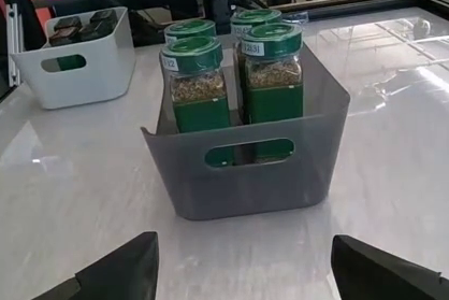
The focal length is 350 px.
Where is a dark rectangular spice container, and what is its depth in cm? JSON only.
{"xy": [214, 193], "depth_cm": 24.9}
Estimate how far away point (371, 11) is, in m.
0.68
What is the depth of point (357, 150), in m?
0.31
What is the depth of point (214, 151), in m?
0.24
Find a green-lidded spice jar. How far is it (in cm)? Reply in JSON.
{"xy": [192, 56], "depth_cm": 24.7}
